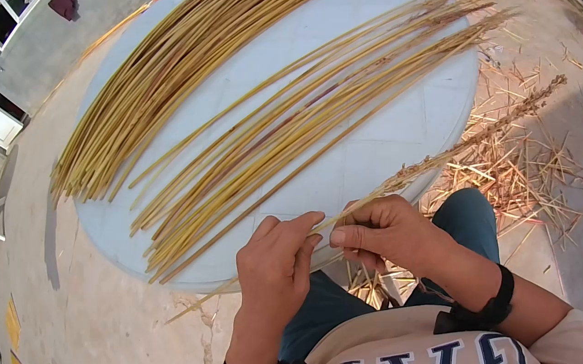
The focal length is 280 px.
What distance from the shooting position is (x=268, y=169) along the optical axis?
0.347 meters

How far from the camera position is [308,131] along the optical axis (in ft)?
1.143

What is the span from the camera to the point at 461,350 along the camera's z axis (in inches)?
7.28

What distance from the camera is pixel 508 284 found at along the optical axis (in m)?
0.207

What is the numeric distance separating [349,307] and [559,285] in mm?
973

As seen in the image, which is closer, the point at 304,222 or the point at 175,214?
the point at 304,222

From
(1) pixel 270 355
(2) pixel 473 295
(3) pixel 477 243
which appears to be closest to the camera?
(2) pixel 473 295

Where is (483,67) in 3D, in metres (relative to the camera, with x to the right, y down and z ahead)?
(0.949, -0.635, 1.122)

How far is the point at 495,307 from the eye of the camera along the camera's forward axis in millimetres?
205

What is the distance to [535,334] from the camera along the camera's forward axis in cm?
18.3

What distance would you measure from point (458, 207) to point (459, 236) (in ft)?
0.241

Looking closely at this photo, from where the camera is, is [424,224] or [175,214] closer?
[424,224]

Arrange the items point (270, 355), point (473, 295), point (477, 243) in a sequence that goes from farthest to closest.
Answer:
point (477, 243) > point (270, 355) > point (473, 295)

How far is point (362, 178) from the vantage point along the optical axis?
0.323 metres

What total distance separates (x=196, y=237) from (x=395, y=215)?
0.245m

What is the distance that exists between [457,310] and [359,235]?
0.155 metres

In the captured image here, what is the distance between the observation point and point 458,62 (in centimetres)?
34.3

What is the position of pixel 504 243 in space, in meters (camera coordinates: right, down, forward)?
(0.782, 0.219, 0.808)

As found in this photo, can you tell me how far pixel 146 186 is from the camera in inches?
15.55

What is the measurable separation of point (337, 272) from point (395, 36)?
77.6cm

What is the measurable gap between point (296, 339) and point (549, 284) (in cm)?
102.4

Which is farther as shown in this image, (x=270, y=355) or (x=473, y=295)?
(x=270, y=355)

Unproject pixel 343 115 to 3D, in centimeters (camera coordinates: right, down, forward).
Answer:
(6.3, -8.5, 34.7)
